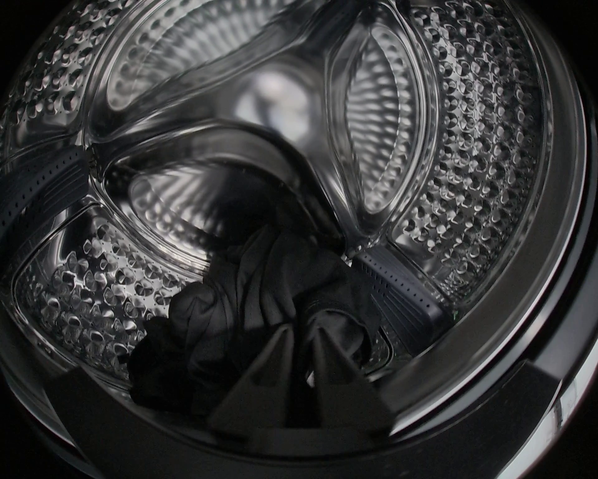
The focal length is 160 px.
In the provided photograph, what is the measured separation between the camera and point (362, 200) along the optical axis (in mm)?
228

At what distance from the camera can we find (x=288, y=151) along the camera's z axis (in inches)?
5.92

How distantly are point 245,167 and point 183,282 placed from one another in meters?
0.183

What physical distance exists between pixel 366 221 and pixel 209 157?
23.0cm

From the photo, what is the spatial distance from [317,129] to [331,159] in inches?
1.46

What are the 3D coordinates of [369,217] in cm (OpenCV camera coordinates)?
(11.2, -3.4, 24.6)

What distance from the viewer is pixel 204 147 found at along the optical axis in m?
0.136

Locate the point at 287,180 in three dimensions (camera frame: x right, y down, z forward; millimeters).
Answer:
(-13, -64, 173)

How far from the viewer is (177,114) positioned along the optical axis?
10.8 centimetres

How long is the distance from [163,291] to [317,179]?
237 millimetres

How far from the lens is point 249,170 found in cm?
16.6

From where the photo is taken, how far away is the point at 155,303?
0.474ft

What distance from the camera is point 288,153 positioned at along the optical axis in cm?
15.2

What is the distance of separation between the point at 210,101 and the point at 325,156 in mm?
128

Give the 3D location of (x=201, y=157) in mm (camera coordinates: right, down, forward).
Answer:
(-103, -86, 144)

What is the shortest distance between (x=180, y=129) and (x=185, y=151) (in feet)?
0.076

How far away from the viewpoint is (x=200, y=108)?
10.9 centimetres

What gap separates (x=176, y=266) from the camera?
20.3 centimetres
